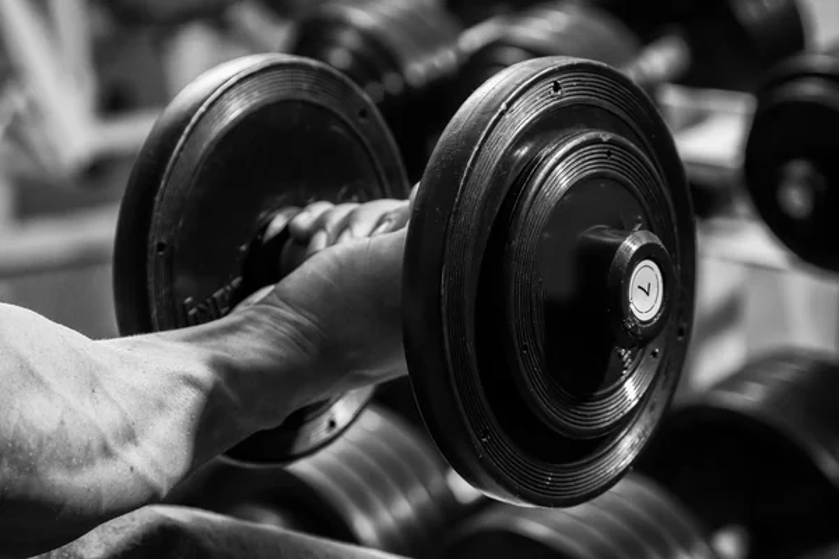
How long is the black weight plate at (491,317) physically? 20.1 cm.
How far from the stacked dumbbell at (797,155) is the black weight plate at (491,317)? 62.7 cm.
